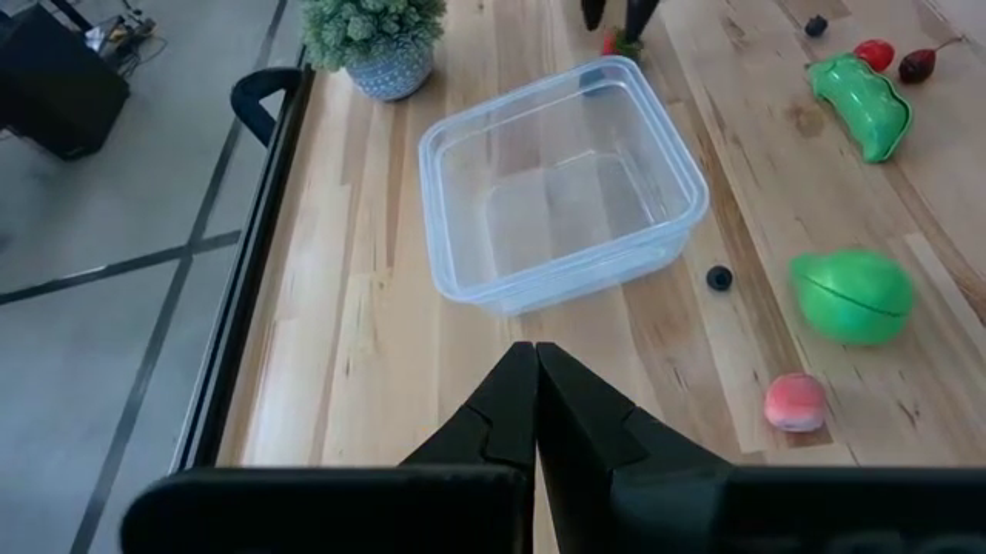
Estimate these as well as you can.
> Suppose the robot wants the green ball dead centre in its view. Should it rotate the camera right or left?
right
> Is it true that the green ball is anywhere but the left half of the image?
yes
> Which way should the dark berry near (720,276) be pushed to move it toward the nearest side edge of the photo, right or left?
right
